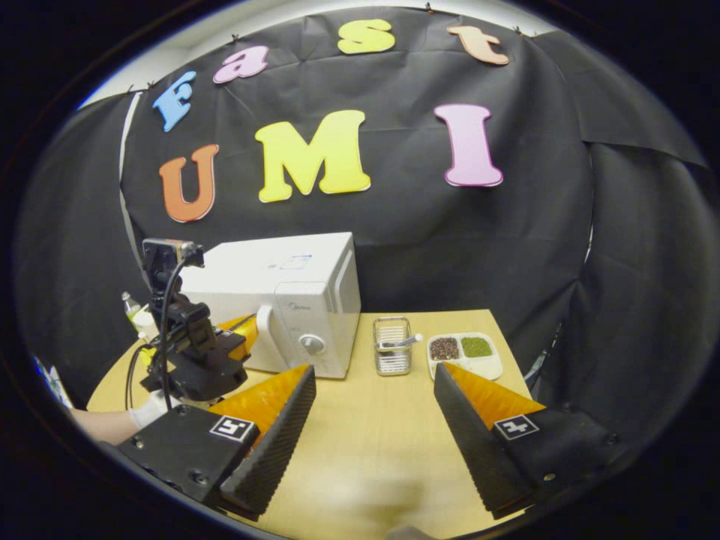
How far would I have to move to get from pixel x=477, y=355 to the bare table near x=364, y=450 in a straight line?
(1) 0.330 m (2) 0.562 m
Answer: (1) 0.330 m
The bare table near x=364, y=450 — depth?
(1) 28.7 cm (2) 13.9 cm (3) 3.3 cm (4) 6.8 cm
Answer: (1) 28.7 cm
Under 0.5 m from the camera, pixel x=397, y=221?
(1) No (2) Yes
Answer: (1) No
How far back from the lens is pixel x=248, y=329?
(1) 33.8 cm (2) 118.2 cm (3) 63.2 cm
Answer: (1) 33.8 cm
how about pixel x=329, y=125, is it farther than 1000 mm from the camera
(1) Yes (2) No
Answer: (2) No
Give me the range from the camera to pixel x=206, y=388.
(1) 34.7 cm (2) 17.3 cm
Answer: (2) 17.3 cm
